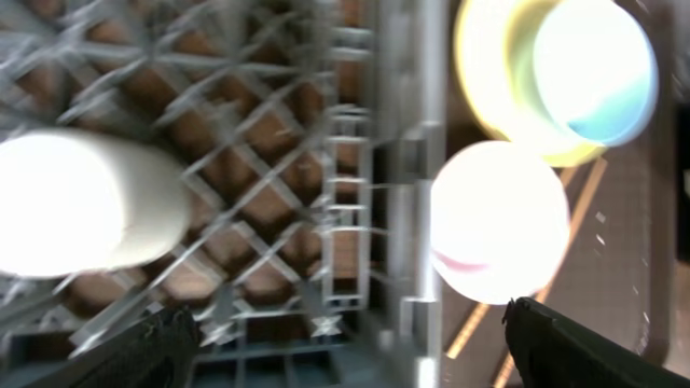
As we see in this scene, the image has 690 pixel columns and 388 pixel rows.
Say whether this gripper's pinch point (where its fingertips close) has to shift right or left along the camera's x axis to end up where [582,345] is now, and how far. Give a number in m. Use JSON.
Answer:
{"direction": "right", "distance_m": 0.046}

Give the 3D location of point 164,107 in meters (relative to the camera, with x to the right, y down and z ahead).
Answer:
(-0.128, -0.061, 0.242)

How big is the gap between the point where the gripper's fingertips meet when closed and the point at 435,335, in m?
0.12

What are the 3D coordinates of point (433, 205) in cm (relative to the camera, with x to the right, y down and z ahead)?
(4.6, 0.6, 19.0)

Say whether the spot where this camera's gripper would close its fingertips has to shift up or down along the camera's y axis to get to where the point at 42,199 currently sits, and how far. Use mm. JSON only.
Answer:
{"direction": "up", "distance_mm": 32}

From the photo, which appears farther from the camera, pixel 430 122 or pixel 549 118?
pixel 549 118

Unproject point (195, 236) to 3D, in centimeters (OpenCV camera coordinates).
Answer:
(-10.7, 3.0, 24.6)

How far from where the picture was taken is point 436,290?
0.621 feet

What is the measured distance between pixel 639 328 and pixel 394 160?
0.33 meters

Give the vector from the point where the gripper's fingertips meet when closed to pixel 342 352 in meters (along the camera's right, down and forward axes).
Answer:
(-0.003, 0.080, 0.154)

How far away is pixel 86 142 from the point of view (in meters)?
0.14

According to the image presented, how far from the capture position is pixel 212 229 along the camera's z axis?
24.6 cm

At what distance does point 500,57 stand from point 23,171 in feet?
1.08

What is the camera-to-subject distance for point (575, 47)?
1.002 feet

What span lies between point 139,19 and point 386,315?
26.1cm

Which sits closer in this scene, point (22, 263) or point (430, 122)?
point (22, 263)

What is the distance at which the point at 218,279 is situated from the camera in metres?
0.25

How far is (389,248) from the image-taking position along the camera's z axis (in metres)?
0.23

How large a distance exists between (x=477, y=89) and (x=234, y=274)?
24.8 cm

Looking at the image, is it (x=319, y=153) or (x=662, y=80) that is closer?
(x=319, y=153)

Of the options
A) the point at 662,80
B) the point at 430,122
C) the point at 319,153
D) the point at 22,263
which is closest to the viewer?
the point at 22,263

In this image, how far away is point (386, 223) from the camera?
0.792 ft

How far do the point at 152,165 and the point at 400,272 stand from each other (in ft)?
0.52

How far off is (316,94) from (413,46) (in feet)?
0.31

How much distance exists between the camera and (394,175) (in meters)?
0.23

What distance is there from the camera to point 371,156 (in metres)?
0.27

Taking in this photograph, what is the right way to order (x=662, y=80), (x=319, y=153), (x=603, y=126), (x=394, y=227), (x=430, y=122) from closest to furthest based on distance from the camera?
(x=430, y=122) → (x=394, y=227) → (x=319, y=153) → (x=603, y=126) → (x=662, y=80)
